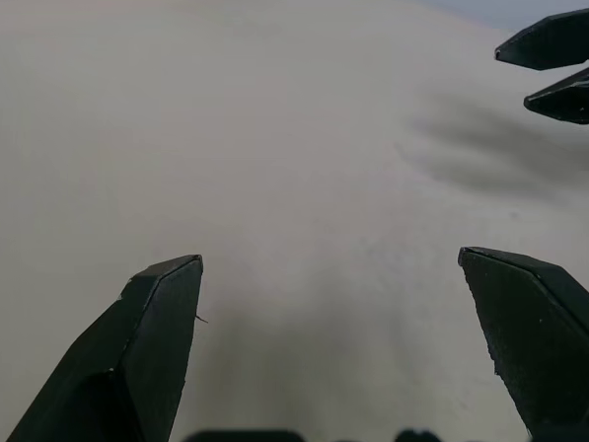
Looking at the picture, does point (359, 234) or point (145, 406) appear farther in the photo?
point (359, 234)

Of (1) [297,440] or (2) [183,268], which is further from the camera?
(2) [183,268]

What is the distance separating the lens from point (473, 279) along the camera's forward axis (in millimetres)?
101

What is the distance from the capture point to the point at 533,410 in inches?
2.91

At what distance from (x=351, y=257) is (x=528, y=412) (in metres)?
0.139

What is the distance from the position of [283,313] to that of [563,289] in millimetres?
123

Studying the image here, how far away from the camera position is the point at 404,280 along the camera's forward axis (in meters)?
0.206

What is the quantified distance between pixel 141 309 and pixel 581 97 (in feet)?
0.709

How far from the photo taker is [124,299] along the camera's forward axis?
0.072 m

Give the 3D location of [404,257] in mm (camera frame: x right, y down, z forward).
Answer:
(62, 20, 219)

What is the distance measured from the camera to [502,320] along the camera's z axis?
0.086 m

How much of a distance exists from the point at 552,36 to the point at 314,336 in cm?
22.1

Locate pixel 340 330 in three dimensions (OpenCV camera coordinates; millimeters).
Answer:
(21, 50, 178)

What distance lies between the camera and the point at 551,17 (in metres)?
0.226

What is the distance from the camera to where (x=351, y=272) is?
204mm

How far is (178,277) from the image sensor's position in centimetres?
8.5

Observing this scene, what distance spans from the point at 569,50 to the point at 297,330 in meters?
0.229

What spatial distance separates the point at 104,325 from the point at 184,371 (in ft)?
0.091

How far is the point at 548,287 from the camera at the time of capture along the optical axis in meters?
0.072

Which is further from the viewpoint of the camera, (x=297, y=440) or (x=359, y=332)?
(x=359, y=332)

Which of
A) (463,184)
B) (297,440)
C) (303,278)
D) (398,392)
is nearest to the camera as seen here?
(297,440)

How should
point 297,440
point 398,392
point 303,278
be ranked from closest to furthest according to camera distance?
point 297,440, point 398,392, point 303,278

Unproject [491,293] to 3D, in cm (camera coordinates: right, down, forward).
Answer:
(4.6, 1.7, 9.1)
